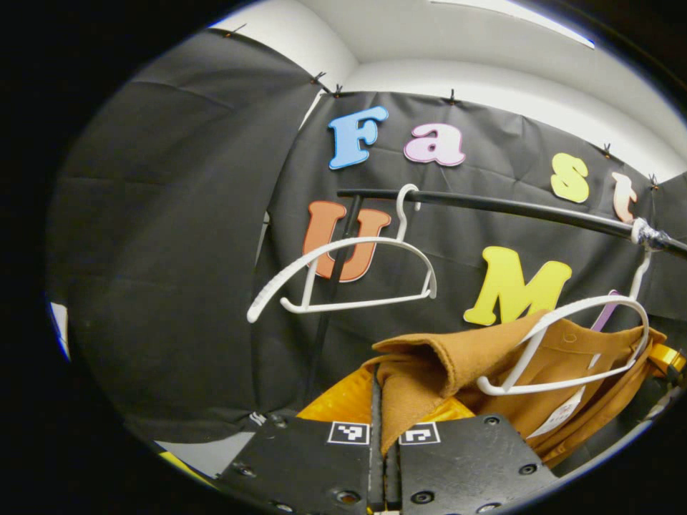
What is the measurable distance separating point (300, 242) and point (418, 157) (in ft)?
1.79

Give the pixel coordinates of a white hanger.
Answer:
(568,343)

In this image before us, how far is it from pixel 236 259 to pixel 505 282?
0.89 m

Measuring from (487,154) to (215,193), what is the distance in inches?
36.81

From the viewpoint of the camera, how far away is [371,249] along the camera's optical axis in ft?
2.36

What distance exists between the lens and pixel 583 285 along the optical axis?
0.43 m

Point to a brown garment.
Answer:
(446,364)

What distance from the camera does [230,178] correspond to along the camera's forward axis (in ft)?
2.21

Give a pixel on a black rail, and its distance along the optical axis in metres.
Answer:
(503,207), 0.187 metres

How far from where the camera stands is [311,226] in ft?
2.63

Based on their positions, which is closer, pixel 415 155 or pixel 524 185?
pixel 524 185

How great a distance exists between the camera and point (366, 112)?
759 millimetres

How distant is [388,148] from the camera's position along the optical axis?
736 mm

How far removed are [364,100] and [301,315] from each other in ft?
3.40

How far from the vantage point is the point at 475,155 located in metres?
0.62

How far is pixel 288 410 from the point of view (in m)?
0.86

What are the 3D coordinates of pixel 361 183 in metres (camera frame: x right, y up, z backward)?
(0.056, 0.296, -0.766)

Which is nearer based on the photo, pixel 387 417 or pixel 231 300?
pixel 387 417

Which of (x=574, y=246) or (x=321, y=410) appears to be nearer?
(x=321, y=410)

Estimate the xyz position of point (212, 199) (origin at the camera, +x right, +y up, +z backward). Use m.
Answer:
(-0.442, 0.210, -0.645)
